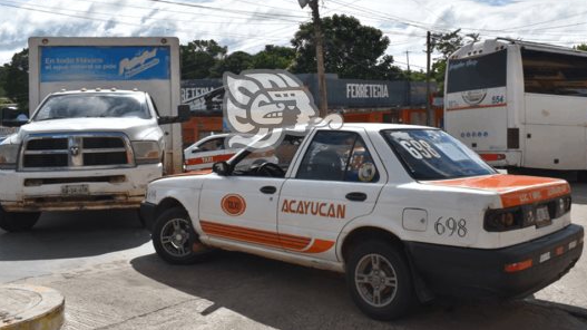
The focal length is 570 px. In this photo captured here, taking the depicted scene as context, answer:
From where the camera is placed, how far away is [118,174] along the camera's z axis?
295 inches

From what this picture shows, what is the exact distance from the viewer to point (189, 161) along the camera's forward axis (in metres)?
15.5

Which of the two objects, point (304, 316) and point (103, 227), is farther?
point (103, 227)

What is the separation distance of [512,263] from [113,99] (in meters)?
7.12

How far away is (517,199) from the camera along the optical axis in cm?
403

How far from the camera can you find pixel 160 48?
11160 millimetres

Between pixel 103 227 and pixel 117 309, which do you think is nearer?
pixel 117 309

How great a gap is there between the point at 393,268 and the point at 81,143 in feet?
16.3

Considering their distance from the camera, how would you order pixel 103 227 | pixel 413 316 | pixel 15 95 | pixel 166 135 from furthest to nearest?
pixel 15 95 → pixel 166 135 → pixel 103 227 → pixel 413 316

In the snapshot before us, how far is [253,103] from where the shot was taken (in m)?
10.2

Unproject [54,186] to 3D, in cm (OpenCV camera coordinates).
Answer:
(-309, 28, 733)

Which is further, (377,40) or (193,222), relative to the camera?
(377,40)

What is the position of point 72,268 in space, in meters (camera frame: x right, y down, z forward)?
(-2.36, 1.10, 6.08)

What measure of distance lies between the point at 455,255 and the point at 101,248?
476 cm

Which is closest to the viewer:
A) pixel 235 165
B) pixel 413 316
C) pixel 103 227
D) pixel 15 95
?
pixel 413 316

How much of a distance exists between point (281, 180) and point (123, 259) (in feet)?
8.12

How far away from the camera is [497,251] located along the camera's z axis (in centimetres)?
385

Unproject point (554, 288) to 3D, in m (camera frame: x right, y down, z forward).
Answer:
(2.42, 1.14, 5.35)

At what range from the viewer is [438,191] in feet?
13.4

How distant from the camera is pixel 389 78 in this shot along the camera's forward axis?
190 ft

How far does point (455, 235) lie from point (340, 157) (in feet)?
4.23

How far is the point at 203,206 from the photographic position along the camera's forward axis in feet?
18.9

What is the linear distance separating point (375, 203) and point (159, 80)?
25.4 ft
